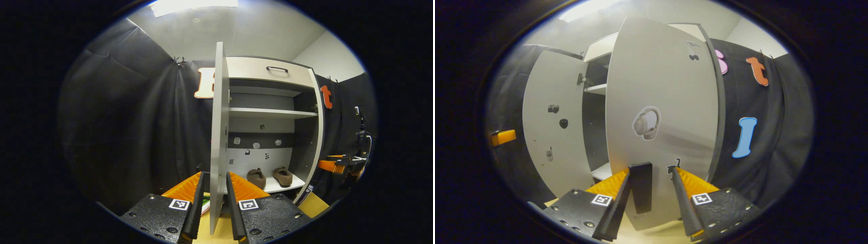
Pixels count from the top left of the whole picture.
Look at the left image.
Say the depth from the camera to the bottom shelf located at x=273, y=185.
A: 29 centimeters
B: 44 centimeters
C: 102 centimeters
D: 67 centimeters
B: 44 centimeters

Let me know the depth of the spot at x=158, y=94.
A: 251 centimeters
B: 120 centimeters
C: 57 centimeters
C: 57 centimeters

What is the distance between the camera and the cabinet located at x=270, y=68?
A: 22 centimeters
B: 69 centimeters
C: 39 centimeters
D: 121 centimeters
C: 39 centimeters

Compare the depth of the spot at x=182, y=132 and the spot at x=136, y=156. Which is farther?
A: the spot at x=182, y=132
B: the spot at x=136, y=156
A: the spot at x=182, y=132

